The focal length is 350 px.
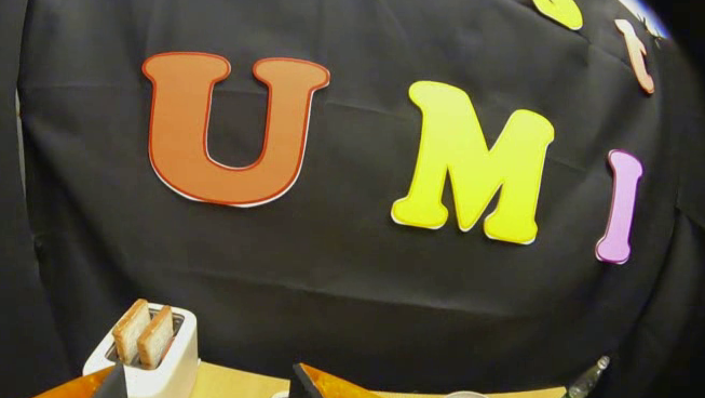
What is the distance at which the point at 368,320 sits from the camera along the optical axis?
63.6 cm

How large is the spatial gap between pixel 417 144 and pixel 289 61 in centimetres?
26.1

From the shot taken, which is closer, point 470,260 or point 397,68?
point 397,68

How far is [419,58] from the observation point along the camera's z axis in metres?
0.563

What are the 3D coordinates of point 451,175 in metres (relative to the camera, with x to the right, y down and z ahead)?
(0.183, -0.049, 0.610)

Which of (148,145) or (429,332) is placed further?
(429,332)

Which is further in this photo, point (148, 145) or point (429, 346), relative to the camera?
point (429, 346)

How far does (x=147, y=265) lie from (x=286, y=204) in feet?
0.944

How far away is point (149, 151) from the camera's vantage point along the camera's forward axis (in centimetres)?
50.1

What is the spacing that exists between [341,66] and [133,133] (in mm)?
378

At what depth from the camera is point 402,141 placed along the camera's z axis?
1.923ft

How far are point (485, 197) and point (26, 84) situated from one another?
0.893 metres

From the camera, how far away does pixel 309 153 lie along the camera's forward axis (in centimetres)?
55.9

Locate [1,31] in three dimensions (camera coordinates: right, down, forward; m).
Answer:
(-0.553, -0.383, 0.299)

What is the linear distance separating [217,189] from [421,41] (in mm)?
472

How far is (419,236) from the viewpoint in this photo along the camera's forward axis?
0.624m

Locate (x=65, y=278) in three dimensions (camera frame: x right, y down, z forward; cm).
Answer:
(-58.9, 18.7, 51.8)

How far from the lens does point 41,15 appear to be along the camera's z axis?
1.207 feet

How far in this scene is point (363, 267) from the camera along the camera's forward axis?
61.4cm

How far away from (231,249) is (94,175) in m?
0.294

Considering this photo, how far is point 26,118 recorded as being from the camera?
40.6 cm
